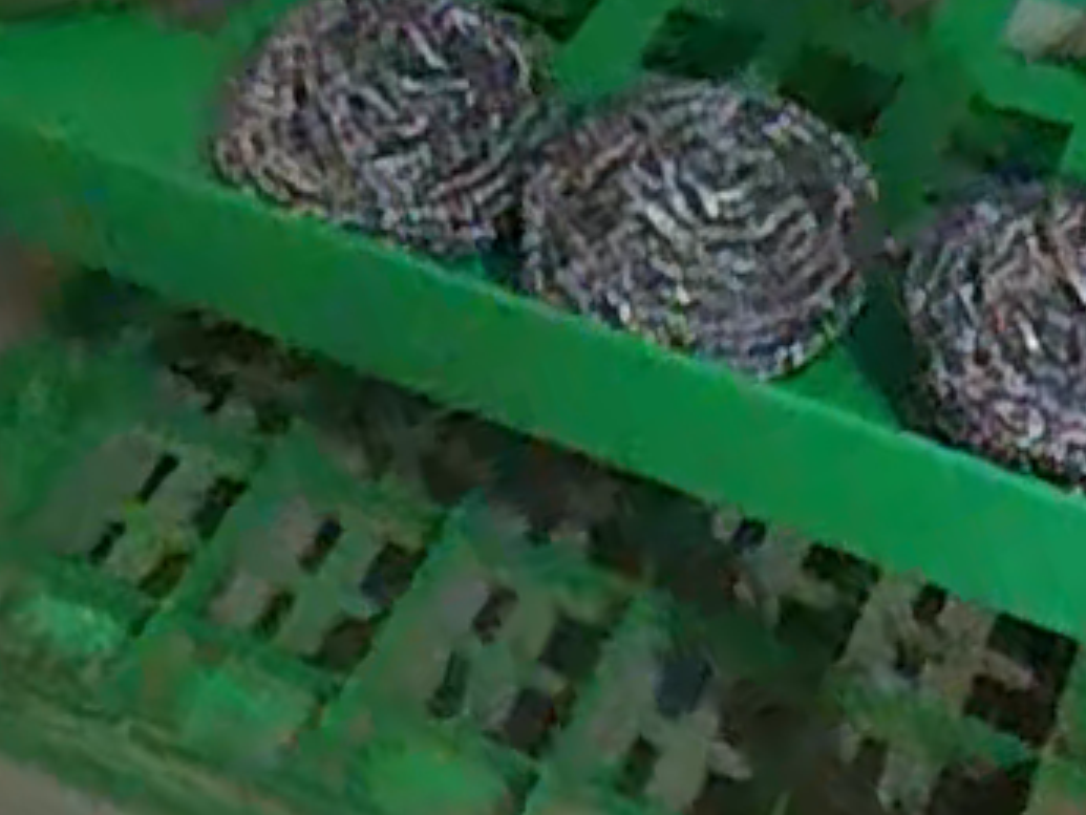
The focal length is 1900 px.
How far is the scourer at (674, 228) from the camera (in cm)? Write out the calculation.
Edges: (519, 215), (875, 215)
Actual size ~ 7.0 cm
Size in pixels = 875 - 519 = 356 px
Depth = focal length * actual size / size in pixels = 1900 * 7.0 / 356 = 37.4 cm
